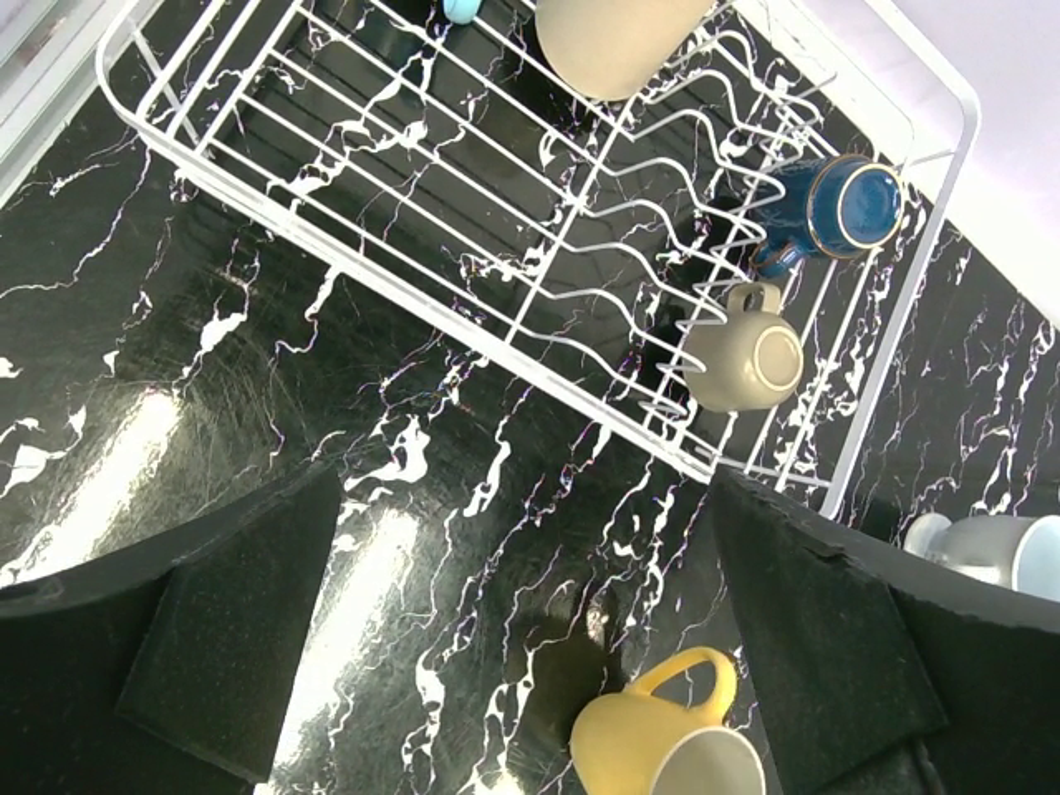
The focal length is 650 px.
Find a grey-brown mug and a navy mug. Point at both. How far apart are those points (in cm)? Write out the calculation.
Grey-brown mug: pixel (746, 356), depth ≈ 38.8 cm
Navy mug: pixel (837, 207), depth ≈ 38.5 cm
Offset across the image ≈ 10.5 cm
Depth offset = 38.8 - 38.5 = 0.3 cm
Total distance = sqrt(offset across the image^2 + depth offset^2) = sqrt(10.5^2 + 0.3^2) = 10.5 cm
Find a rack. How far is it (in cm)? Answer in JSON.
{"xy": [499, 249], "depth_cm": 40.8}
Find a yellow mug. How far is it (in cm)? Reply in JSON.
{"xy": [655, 746], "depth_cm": 34.8}
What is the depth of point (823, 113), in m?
0.516
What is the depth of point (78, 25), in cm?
35.5
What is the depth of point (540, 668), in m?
0.416
